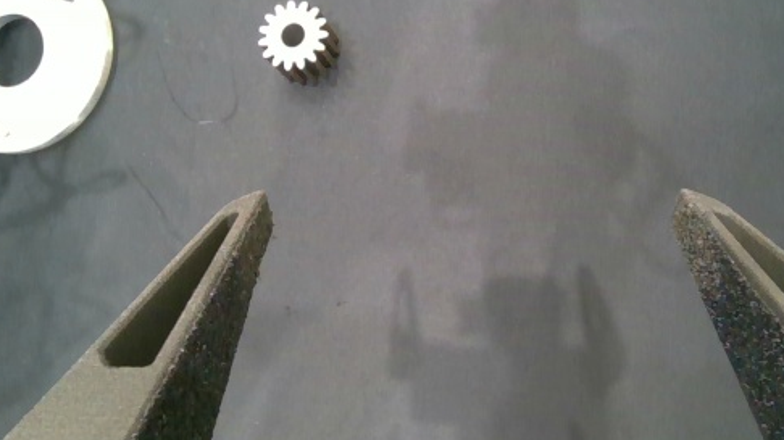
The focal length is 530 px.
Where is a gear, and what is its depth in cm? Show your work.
Location: (299, 42)
Edges: (276, 67), (320, 17)
Size in pixels = √((320 − 276)² + (67 − 17)²) = 67 px
Real size ≈ 3.9 cm
Depth = focal length × real size / size in pixels = 530 × 3.9 / 67 = 30.9 cm
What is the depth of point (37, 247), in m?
0.345
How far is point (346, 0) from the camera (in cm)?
32.8
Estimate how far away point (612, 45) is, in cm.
30.5
